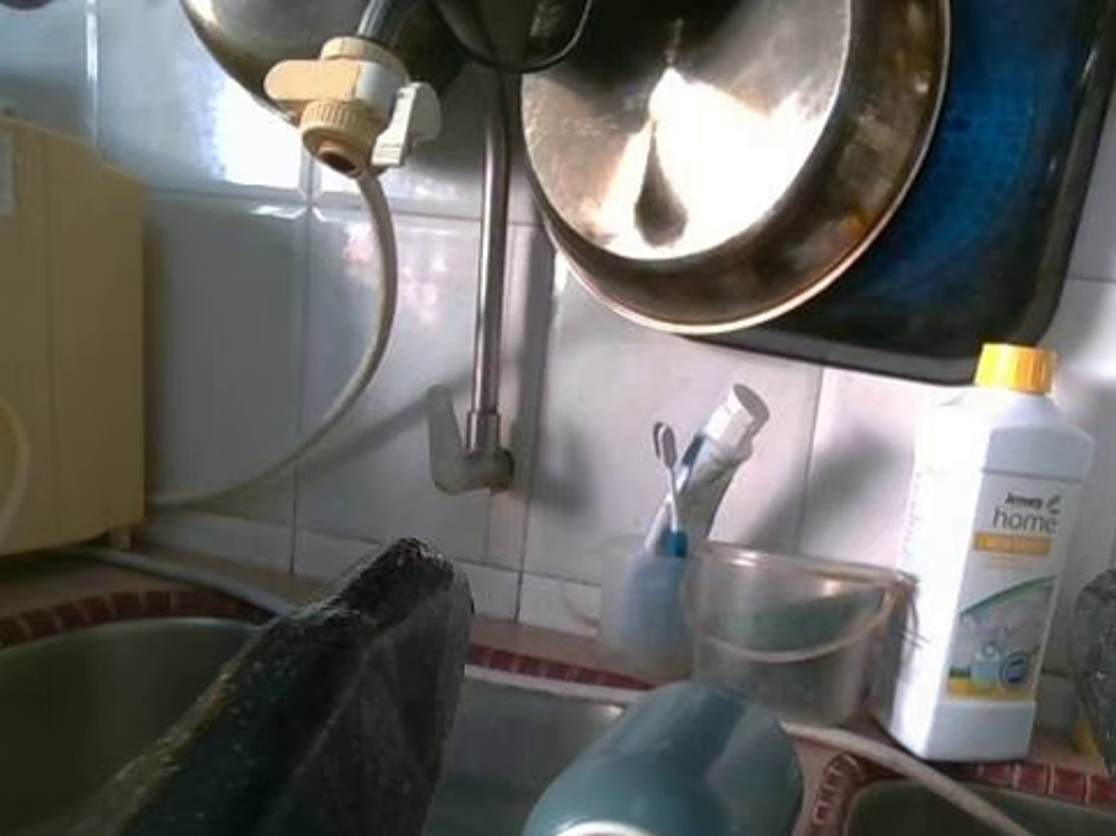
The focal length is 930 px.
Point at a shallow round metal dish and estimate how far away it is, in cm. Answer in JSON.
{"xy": [726, 148], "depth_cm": 49.9}
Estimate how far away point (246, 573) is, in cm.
67.9
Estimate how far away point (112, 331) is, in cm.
64.7
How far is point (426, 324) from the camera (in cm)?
64.4
